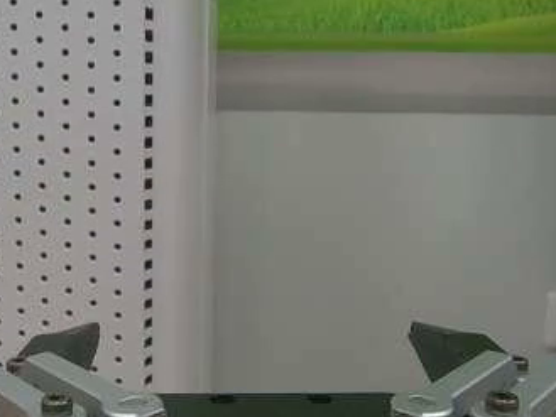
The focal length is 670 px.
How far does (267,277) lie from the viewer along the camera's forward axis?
100.1cm

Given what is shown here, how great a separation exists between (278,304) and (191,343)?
19.90 inches

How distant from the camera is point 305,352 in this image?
102.2 centimetres

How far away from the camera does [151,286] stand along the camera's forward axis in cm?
46.4

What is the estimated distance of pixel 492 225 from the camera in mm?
983

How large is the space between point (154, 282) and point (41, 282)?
0.08 m

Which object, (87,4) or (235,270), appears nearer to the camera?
(87,4)

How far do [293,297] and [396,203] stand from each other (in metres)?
0.21

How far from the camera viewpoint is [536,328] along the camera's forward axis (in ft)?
3.32

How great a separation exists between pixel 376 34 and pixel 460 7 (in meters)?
0.12

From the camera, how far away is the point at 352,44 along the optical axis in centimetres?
93.5

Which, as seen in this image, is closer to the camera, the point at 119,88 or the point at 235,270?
the point at 119,88

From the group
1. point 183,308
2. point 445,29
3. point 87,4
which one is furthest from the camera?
point 445,29

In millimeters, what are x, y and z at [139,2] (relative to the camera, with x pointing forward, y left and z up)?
(418, 89, 132)

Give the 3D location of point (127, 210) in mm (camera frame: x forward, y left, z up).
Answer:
(442, 102, -1)

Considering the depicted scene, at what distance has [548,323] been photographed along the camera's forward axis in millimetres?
1004

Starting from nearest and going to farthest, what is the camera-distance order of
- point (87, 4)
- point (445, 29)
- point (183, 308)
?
point (87, 4), point (183, 308), point (445, 29)

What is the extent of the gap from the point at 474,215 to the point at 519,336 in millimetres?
196

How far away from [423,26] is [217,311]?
508mm

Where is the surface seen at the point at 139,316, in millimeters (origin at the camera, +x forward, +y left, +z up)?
(456, 96, -75)

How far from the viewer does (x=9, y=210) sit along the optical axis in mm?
441

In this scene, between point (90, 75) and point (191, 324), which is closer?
point (90, 75)

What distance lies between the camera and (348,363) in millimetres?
1025
